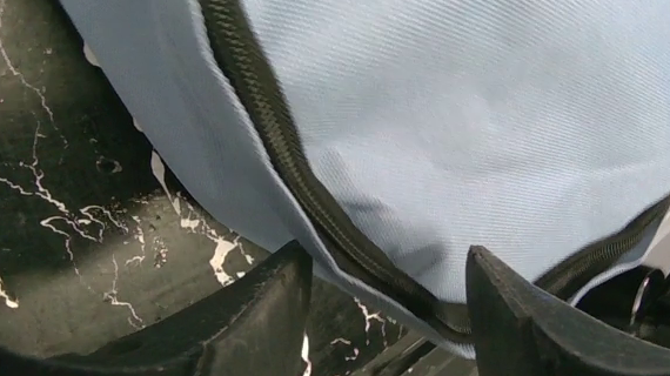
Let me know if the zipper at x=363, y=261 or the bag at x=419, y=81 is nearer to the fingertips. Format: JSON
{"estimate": "zipper"}
